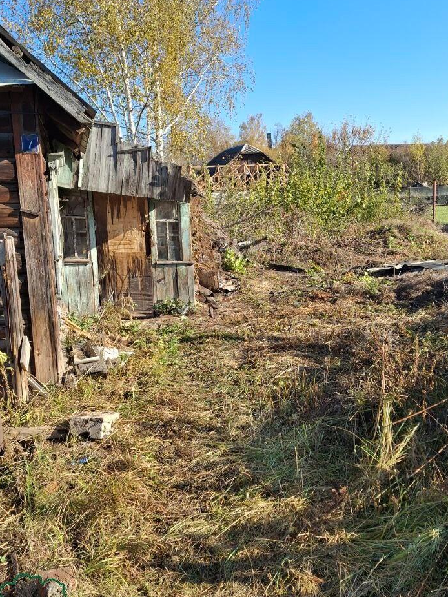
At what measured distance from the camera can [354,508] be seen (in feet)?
12.1

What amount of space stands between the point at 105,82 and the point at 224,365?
590 inches

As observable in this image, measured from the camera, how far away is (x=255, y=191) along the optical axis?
53.8 ft

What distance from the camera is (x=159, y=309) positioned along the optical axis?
987 centimetres

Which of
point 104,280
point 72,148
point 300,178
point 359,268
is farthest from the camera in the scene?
point 300,178

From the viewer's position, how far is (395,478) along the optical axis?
3.83 m

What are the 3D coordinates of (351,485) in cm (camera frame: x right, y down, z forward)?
(95, 140, 389)

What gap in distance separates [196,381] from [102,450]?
196 cm

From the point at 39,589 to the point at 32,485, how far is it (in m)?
1.12

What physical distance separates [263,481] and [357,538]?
0.94m

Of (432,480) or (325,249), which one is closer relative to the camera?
(432,480)

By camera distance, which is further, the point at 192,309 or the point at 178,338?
the point at 192,309

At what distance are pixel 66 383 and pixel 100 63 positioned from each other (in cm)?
1574

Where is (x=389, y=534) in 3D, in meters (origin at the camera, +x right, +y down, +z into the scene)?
(1.08, 1.54, 3.40)

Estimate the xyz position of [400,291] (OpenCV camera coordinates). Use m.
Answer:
(3.38, -0.13, 9.87)

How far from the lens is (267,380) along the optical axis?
5.98 metres

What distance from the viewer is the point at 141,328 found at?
877cm

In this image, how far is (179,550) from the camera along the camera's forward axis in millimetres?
3514

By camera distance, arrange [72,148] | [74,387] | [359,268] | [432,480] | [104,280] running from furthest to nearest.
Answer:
[359,268], [104,280], [72,148], [74,387], [432,480]

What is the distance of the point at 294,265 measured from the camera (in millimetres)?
14168

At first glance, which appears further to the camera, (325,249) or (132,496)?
(325,249)

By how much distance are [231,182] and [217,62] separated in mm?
8069

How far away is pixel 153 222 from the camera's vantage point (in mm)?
9719
